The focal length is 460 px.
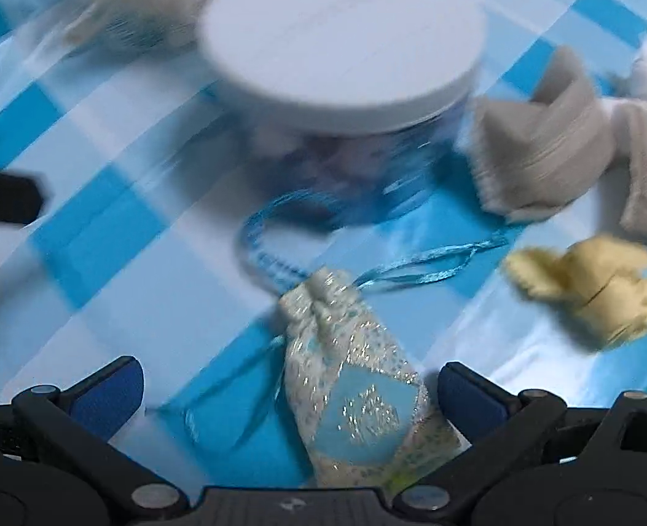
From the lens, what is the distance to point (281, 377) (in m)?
0.15

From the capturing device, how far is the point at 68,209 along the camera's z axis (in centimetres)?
18.6

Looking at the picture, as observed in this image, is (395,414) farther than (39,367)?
No

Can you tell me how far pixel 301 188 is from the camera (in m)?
0.16

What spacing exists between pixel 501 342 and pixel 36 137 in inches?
9.67

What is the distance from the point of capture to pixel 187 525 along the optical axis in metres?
0.05

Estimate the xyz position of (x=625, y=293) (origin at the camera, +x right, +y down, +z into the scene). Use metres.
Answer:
(0.107, 0.011, 0.136)

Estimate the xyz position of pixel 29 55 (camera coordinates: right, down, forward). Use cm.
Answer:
(-19.4, -13.9, 23.6)

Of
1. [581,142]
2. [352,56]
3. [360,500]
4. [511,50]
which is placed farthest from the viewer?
[511,50]

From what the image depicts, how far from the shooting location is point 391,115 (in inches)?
4.72

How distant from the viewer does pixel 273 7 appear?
5.27 inches

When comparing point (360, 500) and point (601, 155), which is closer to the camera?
point (360, 500)

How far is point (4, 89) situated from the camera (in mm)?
224

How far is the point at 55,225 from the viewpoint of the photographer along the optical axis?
18.3 centimetres

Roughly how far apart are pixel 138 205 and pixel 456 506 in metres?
0.17

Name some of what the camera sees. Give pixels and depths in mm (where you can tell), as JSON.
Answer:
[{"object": "checked tablecloth", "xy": [160, 231], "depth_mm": 179}, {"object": "white-lidded jar", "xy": [345, 39], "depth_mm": 126}, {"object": "drawstring pouch", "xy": [357, 382], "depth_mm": 133}, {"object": "trailing blue cord", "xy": [255, 237]}]

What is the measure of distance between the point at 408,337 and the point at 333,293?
3.3 cm

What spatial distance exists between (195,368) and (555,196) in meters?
0.15
